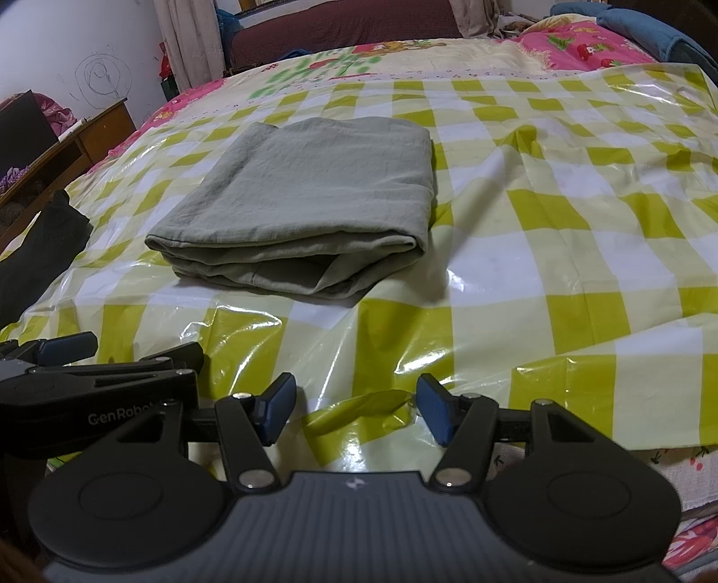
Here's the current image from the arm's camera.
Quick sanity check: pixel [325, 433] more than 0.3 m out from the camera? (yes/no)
no
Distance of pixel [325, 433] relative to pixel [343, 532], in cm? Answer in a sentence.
Going straight from pixel [343, 532] to pixel [325, 433] covers 11.0 cm.
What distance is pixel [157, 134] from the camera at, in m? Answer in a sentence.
Pixel [157, 134] lies at roughly 0.585 m from the camera.
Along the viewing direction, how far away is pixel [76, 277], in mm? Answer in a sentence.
The distance between the lens and pixel [76, 277] is 259 mm.
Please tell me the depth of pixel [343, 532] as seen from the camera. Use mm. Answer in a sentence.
Relative to the camera, pixel [343, 532] sits at a depth of 43 mm.
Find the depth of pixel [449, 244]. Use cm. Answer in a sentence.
Pixel [449, 244] appears at a camera distance of 20.3 cm.
